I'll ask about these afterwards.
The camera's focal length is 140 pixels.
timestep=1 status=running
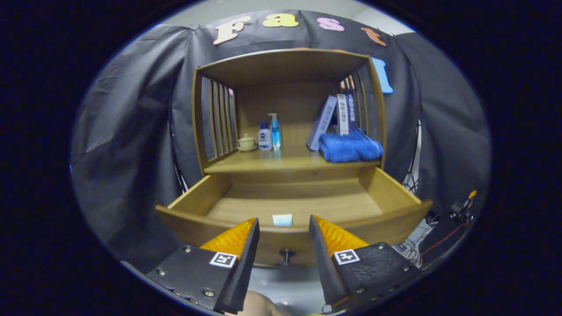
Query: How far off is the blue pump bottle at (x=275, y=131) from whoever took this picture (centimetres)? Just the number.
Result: 62.6
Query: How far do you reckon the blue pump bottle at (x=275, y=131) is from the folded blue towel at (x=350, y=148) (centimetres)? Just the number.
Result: 37.0
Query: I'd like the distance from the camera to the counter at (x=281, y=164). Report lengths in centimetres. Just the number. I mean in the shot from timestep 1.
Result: 40.4
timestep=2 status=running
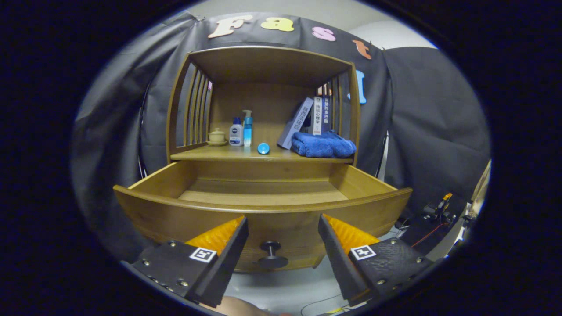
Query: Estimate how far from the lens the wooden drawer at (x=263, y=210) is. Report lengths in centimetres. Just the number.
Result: 14.7
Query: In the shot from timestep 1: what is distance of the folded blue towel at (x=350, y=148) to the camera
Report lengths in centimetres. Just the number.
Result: 35.0
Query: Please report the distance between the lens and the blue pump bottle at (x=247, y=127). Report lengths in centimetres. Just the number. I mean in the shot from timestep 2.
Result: 59.7
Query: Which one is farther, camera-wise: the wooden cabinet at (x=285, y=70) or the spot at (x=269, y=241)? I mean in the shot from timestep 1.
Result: wooden cabinet at (x=285, y=70)
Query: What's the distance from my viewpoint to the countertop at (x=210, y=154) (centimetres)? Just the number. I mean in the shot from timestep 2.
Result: 36.4
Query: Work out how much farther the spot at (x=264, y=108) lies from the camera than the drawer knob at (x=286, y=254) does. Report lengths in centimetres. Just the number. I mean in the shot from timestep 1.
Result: 48.5
